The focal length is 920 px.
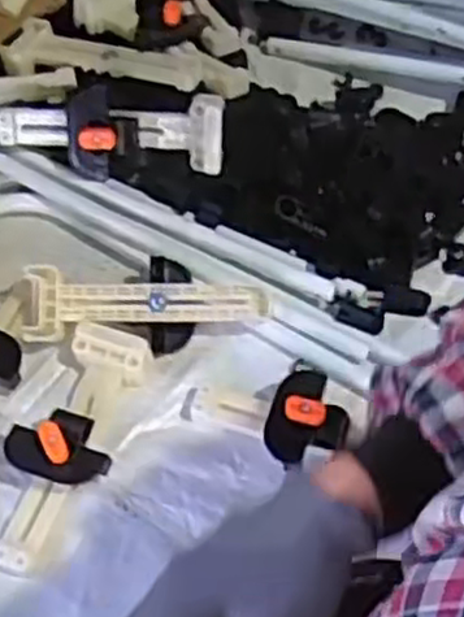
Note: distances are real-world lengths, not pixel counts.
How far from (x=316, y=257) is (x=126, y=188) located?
0.183m

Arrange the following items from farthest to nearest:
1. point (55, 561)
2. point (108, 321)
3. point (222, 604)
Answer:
1. point (108, 321)
2. point (55, 561)
3. point (222, 604)

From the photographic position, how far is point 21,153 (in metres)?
0.846

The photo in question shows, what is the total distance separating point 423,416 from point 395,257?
0.409 m

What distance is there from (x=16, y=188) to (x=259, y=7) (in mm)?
326

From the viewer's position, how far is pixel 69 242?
838mm

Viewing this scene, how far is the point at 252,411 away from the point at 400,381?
13.00 inches

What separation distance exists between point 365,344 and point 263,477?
0.140 m

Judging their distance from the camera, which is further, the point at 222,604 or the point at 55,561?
the point at 55,561

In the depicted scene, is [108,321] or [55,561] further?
[108,321]

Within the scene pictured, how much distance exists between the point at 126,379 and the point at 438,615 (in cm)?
51.0

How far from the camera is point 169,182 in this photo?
826mm

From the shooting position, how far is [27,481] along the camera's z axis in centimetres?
71.0

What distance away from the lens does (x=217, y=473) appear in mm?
704

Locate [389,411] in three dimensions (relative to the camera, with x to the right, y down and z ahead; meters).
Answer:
(0.073, 0.048, 0.423)

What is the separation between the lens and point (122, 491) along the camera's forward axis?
0.705m

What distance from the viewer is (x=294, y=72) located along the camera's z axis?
93.9 cm

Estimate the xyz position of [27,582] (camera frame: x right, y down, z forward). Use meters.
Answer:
(-0.149, 0.201, 0.673)

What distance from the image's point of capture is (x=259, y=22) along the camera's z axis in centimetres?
97.2

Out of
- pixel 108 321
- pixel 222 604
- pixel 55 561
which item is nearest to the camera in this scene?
pixel 222 604

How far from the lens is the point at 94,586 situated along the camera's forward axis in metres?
0.664

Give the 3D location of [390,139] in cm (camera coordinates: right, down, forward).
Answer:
(14.8, -15.7, 85.9)
